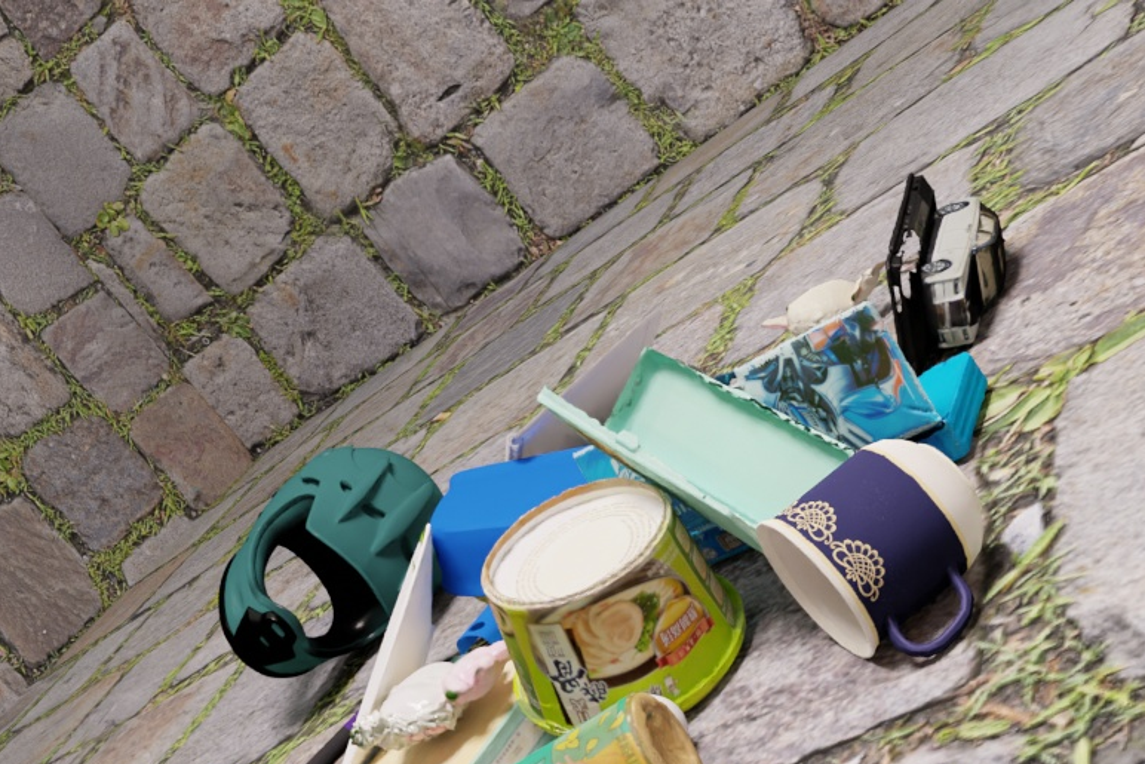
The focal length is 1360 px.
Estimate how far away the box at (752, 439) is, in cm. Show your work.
Edge pixels: (631, 471), (870, 306)
Real span: about 18.6 cm
Apparent span = sqrt((870 - 631)^2 + (471 - 306)^2) = 290 px
Depth = focal length * real span / apparent span = 1360 * 18.6 / 290 = 87.2 cm
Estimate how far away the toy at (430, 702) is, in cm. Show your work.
Edge pixels: (351, 736), (503, 667)
Real span: about 10.5 cm
Apparent span = sqrt((503 - 351)^2 + (736 - 667)^2) = 167 px
Depth = focal length * real span / apparent span = 1360 * 10.5 / 167 = 85.5 cm
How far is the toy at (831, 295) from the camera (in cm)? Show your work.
Edge pixels: (764, 327), (883, 268)
Real span: about 11.0 cm
Apparent span = sqrt((883 - 764)^2 + (327 - 268)^2) = 133 px
Depth = focal length * real span / apparent span = 1360 * 11.0 / 133 = 112.5 cm
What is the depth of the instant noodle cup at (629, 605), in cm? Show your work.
Edge pixels: (607, 479), (684, 710)
Real span: about 14.2 cm
Apparent span = sqrt((684 - 607)^2 + (710 - 479)^2) = 243 px
Depth = focal length * real span / apparent span = 1360 * 14.2 / 243 = 79.5 cm
